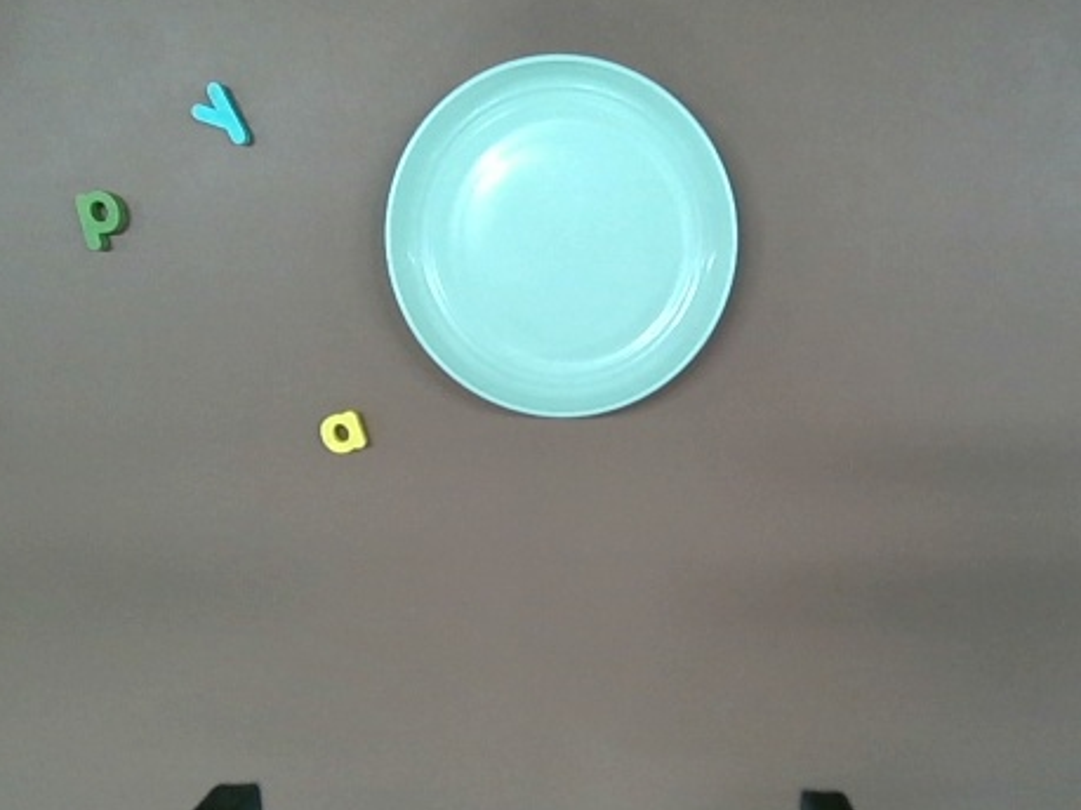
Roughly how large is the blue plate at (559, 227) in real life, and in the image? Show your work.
True span: about 19.9 cm
Edge pixels: (561, 55), (561, 415)
Apparent span = 415 - 55 = 360 px
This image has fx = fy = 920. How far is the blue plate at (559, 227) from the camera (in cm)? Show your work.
Distance from the camera = focal length * true span / apparent span = 920 * 19.9 / 360 = 50.9 cm
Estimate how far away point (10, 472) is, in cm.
58.1
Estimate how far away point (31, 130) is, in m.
0.527
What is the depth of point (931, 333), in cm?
54.6
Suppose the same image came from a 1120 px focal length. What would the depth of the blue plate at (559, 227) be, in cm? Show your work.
Distance from the camera = focal length * true span / apparent span = 1120 * 19.9 / 360 = 61.9 cm
